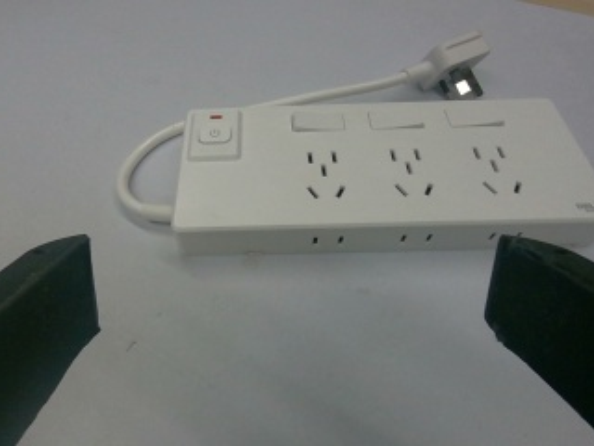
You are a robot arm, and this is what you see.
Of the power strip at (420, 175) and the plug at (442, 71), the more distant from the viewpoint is the plug.
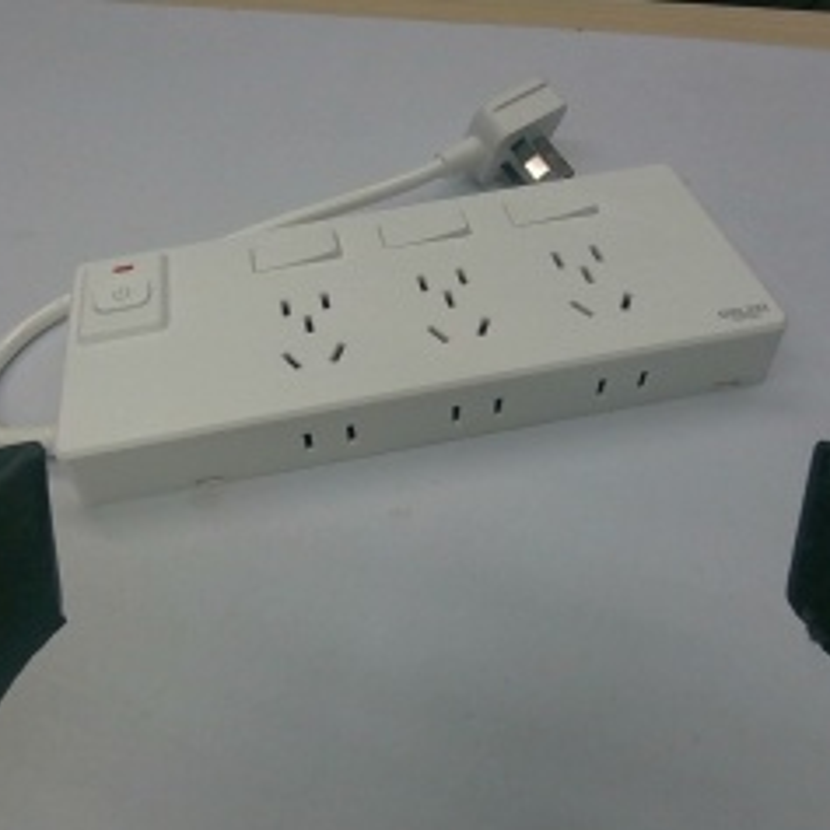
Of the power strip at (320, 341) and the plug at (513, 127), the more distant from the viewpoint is the plug.
